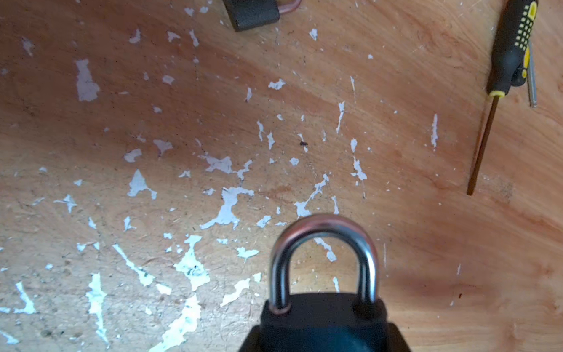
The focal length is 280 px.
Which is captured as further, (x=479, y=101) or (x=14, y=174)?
(x=479, y=101)

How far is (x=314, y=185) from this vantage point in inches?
8.26

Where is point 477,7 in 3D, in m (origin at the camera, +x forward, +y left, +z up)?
(0.254, -0.193, 0.155)

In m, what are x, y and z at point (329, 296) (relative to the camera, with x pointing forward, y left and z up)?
(0.088, -0.016, -0.035)

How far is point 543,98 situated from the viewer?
30.6 centimetres

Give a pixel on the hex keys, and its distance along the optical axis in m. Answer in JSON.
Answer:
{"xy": [531, 78], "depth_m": 0.289}

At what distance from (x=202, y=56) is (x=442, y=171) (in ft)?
0.736

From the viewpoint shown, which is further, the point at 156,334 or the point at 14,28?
the point at 156,334

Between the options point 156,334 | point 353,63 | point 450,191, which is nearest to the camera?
point 156,334

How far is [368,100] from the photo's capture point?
0.220 metres

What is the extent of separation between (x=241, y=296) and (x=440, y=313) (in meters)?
0.209

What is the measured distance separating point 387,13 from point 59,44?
8.38 inches

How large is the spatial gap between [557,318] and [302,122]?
1.555 feet

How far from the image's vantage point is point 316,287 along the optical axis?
0.216 m

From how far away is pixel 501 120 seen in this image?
0.919 feet

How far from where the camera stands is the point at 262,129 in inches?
7.61

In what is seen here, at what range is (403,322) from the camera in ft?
0.823

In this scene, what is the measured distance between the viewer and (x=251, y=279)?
0.652 ft
